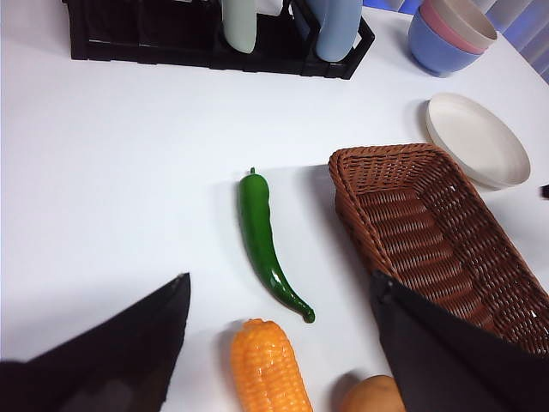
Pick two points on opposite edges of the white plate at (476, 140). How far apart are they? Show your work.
True size ≈ 19.9 cm
Edge pixels: (432, 98), (521, 183)
Size in pixels = √((521 − 432)² + (183 − 98)²) = 123 px
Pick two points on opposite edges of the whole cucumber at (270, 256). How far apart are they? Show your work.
True size ≈ 14.0 cm
Edge pixels: (243, 179), (289, 308)
Size in pixels = √((289 − 243)² + (308 − 179)²) = 137 px
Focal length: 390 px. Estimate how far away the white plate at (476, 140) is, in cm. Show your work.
Distance = focal length × true size ÷ size in pixels = 390 × 19.9 ÷ 123 = 63.1 cm
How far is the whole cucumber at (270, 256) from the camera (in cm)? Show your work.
Distance = focal length × true size ÷ size in pixels = 390 × 14.0 ÷ 137 = 39.9 cm
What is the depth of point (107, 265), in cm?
33.4
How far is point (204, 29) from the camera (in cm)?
53.4
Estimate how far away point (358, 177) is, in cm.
45.8
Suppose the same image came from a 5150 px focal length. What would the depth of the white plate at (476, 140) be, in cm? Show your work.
Distance = focal length × true size ÷ size in pixels = 5150 × 19.9 ÷ 123 = 833.2 cm
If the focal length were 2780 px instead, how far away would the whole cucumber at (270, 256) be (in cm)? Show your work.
Distance = focal length × true size ÷ size in pixels = 2780 × 14.0 ÷ 137 = 284.1 cm
